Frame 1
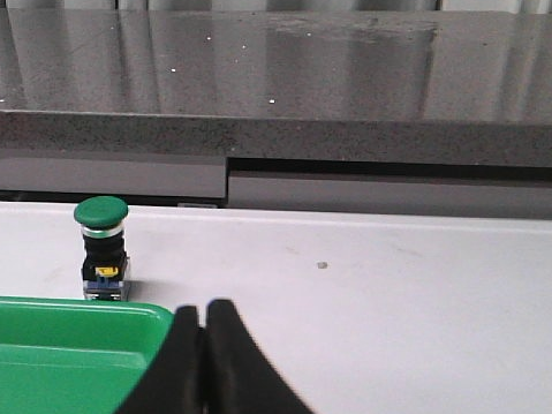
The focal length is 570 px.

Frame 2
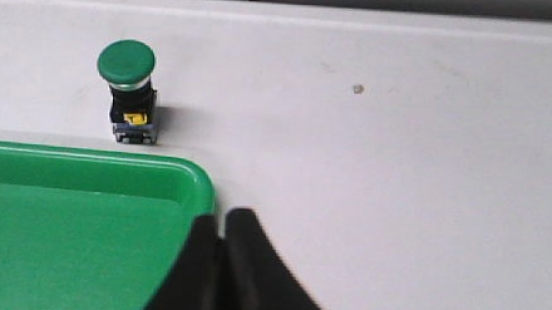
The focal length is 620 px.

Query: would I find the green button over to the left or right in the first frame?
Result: left
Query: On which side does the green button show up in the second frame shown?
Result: left
